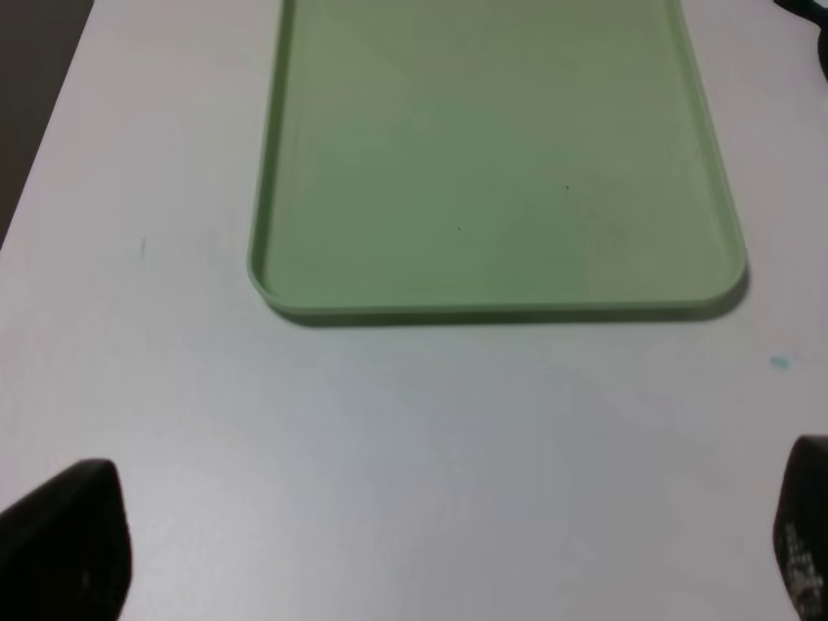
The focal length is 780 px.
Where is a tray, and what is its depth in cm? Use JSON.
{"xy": [472, 155], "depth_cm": 46.0}
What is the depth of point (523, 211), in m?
0.438
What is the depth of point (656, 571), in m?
0.340
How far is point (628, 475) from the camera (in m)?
0.362
